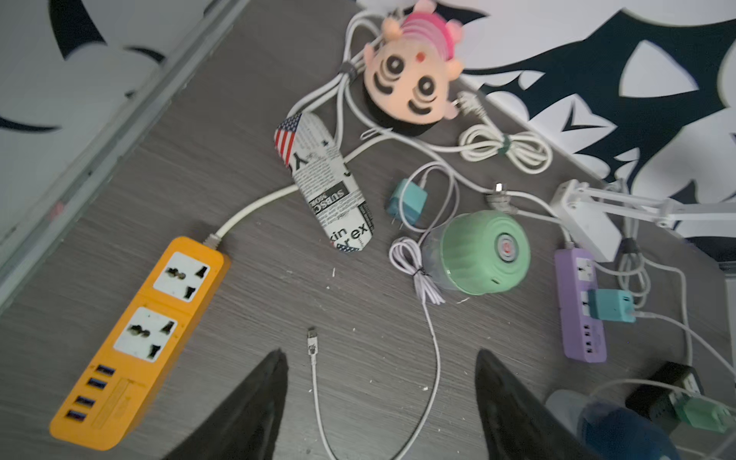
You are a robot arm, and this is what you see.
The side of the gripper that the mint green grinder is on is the right.
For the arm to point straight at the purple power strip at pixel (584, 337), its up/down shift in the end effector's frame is 22 cm down.
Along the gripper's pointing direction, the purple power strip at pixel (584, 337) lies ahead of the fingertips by 20 cm.
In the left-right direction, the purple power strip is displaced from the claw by 31 cm to the right.
